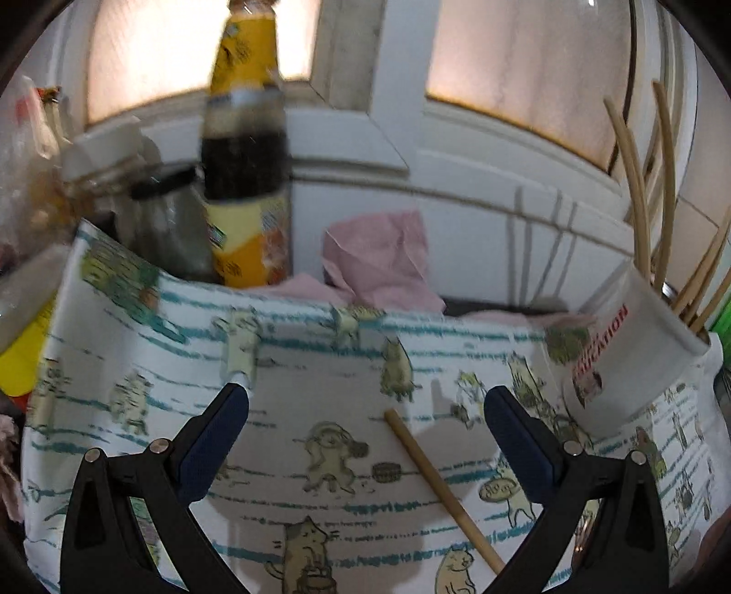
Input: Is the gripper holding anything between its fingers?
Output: No, there is nothing held between its fingers.
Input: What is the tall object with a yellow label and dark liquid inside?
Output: a bottle
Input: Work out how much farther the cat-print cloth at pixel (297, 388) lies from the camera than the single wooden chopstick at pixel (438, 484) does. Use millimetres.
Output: 35 mm
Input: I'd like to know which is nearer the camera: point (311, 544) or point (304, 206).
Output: Point (311, 544)
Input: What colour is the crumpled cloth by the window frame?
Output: The crumpled cloth is pink.
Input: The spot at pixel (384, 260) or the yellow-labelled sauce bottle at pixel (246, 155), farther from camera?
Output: The spot at pixel (384, 260)
